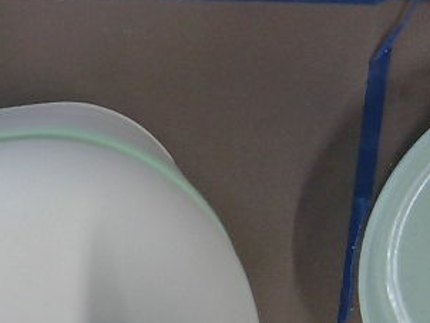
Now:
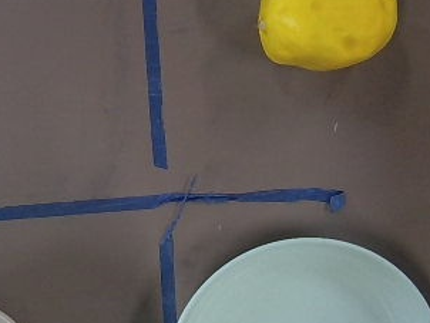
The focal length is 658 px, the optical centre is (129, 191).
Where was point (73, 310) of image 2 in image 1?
[231, 144]
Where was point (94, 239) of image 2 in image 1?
[278, 42]
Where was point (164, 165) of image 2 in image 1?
out of view
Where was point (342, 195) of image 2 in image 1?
out of view
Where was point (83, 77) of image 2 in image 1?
out of view
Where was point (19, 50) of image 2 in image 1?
out of view
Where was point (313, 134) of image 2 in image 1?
out of view
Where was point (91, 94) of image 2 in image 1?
out of view
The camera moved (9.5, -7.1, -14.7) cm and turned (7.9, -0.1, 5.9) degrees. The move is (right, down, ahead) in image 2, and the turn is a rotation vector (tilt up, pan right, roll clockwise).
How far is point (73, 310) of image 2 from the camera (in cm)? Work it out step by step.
In image 1: (231, 144)
Lens distortion: small
Without the rotation = (231, 144) rotated by (-7.9, 0.1, -5.9) degrees = (231, 224)
Disparity in x = 231 - 73 = 158 px
Pixels from centre = 231 - 129 = 102 px
Depth = (focal length · move right - pixels from centre · move ahead) / disparity = (658 · 9.5 - 102 · (-14.7)) / 158 = (6251 - (-1499.4)) / 158 = 7750.4 / 158 = 49.1 cm
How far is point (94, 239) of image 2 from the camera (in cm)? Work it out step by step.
In image 1: (278, 42)
Lens distortion: small
Without the rotation = (278, 42) rotated by (-7.9, 0.1, -5.9) degrees = (265, 121)
Disparity in x = 265 - 94 = 171 px
Pixels from centre = 265 - 129 = 136 px
Depth = (focal length · move right - pixels from centre · move ahead) / disparity = (658 · 9.5 - 136 · (-14.7)) / 171 = (6251 - (-1999.2)) / 171 = 8250.2 / 171 = 48.2 cm
